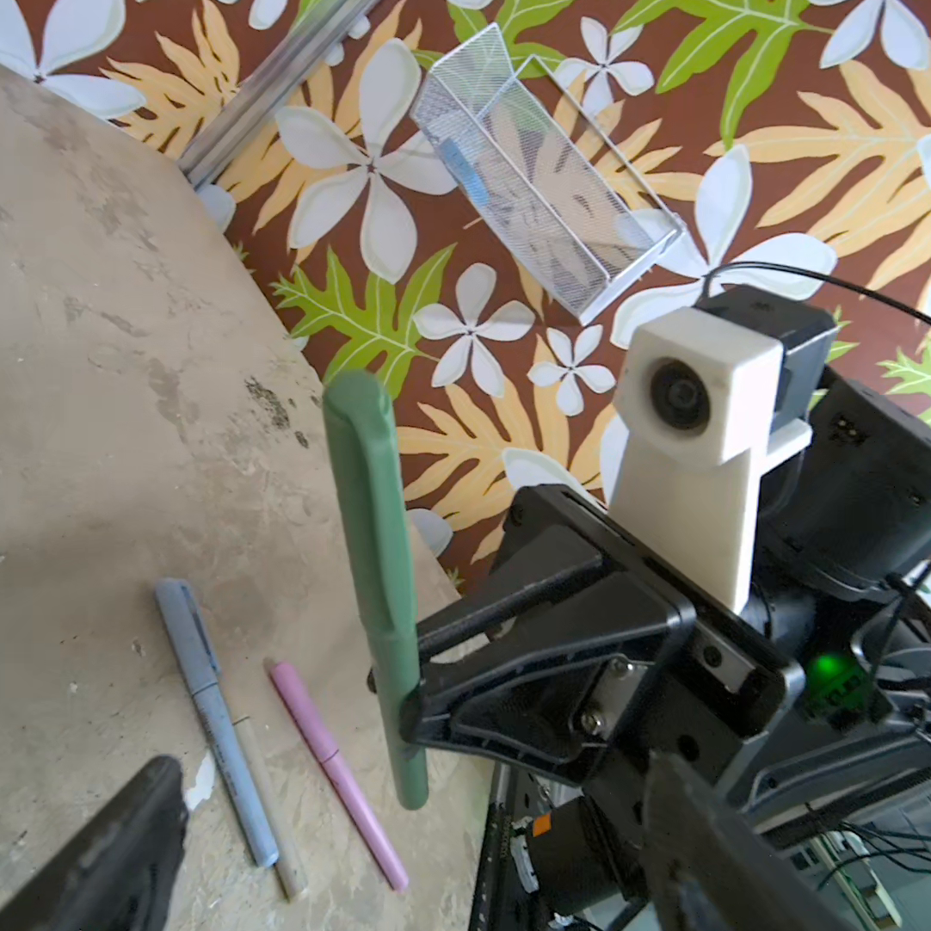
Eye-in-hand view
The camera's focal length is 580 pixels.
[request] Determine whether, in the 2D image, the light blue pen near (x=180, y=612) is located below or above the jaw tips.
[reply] Above
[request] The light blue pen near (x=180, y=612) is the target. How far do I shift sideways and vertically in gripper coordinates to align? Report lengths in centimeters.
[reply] 11.7 cm left, 10.8 cm down
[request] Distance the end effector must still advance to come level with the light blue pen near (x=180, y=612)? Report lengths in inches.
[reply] 6.8 in
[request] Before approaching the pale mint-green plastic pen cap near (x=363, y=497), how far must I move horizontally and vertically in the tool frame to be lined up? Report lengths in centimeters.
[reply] 0.8 cm left, 3.5 cm up
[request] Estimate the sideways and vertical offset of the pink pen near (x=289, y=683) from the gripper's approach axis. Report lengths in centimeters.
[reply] 7.1 cm left, 17.3 cm down
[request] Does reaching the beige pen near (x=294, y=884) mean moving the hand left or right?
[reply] Left
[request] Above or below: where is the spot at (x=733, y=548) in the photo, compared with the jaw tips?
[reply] Above
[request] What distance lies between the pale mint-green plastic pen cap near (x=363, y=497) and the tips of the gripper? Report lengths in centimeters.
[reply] 4.8 cm
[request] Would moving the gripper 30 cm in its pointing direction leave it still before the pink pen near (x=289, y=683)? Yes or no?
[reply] No
